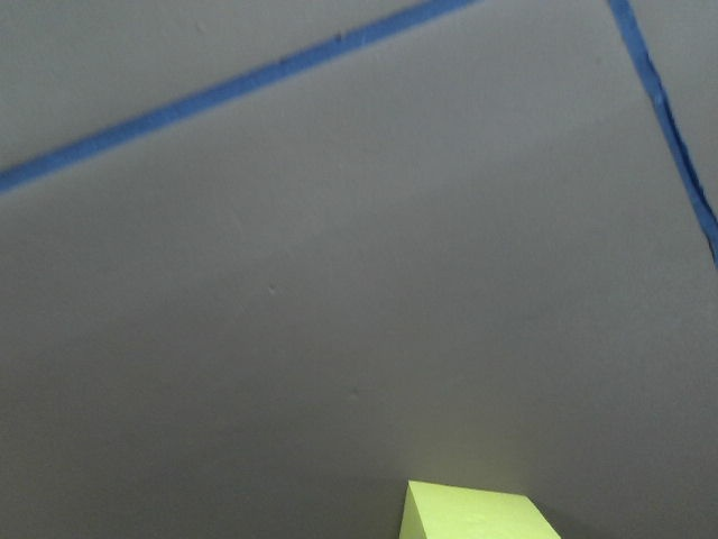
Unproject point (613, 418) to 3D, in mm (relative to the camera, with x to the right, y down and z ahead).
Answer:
(125, 72, 258)

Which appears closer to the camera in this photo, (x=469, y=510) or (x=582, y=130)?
(x=469, y=510)

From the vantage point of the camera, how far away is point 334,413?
253 millimetres

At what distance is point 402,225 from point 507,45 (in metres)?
0.102

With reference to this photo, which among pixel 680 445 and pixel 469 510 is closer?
pixel 469 510

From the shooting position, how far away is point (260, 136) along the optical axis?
9.85 inches

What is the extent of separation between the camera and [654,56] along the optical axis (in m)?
0.258

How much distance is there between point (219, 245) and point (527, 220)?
15.0cm

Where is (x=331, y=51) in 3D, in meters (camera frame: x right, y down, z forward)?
(-0.013, -0.106, 0.250)

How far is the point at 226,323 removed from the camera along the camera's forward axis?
0.821 ft

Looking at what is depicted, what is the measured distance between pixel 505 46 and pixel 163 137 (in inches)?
6.73

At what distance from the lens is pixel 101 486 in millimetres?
249

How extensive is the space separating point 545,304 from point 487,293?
0.029 meters

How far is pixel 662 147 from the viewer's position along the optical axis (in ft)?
0.847

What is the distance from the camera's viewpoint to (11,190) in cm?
24.6

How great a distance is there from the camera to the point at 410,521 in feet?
0.778

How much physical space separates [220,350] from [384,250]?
0.092m

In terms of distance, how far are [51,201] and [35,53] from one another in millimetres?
70

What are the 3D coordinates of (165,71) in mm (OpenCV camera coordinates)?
(-92, -96, 248)

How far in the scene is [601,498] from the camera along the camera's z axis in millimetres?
258
